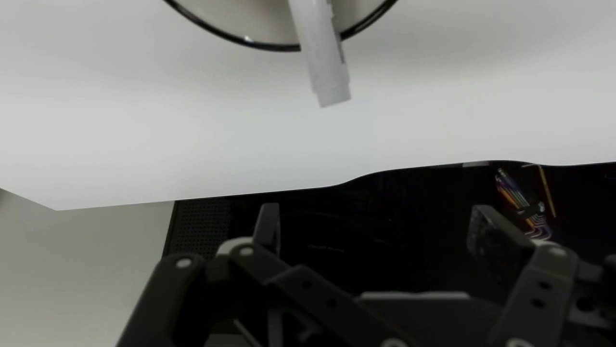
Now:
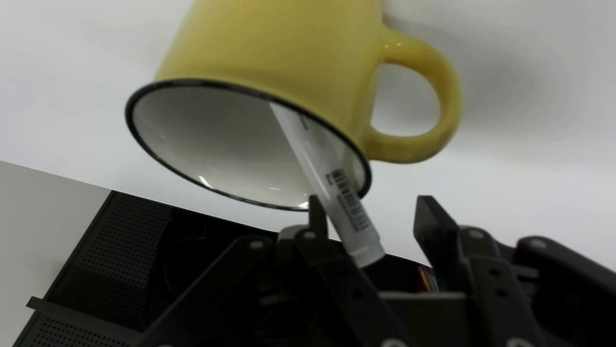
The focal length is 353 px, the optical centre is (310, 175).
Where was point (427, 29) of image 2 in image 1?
out of view
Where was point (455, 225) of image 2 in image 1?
on the gripper
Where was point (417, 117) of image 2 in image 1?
out of view
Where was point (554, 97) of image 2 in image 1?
out of view
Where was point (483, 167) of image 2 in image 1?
out of view
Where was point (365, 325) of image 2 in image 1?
on the gripper
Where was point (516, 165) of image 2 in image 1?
out of view
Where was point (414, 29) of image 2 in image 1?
out of view
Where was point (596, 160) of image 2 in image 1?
out of view
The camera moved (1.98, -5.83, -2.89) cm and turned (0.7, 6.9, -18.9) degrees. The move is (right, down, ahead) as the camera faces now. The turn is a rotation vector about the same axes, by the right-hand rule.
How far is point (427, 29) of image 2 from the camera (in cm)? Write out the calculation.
In image 1: out of view, so can't triangulate
Estimated depth ~ 17.0 cm
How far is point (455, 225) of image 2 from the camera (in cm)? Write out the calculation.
In image 1: it moves with the camera, so can't triangulate
Estimated depth ~ 13.5 cm
